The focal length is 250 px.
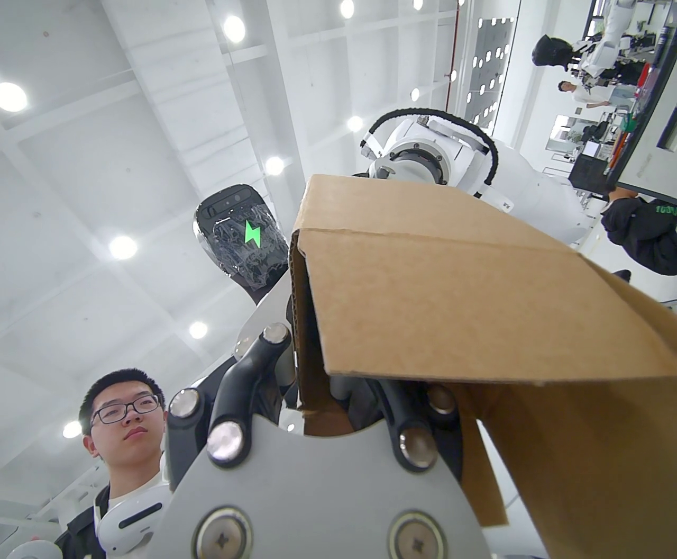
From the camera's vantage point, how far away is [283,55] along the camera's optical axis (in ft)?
11.367

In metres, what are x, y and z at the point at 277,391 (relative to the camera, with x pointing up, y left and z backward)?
(-0.040, 0.016, -0.083)

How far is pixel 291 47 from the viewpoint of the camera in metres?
3.487

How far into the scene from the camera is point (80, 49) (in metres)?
2.570

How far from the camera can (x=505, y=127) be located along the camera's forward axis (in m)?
5.097

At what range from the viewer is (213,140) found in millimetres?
3757

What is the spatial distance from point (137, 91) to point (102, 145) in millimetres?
826

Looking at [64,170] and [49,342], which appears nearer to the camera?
[64,170]

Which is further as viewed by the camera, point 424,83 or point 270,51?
point 424,83

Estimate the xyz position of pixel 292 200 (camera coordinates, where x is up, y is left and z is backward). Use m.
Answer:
(1.247, 0.633, -4.512)

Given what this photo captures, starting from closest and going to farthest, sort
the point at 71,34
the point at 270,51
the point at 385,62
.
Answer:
the point at 71,34
the point at 270,51
the point at 385,62

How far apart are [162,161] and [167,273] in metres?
1.726

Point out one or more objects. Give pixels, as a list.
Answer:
- carton (449, 297)

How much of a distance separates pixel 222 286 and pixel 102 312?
1813mm

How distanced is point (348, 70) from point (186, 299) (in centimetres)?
476.0

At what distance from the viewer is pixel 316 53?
3669 mm

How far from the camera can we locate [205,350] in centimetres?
503.7

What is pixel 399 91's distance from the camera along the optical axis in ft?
15.655
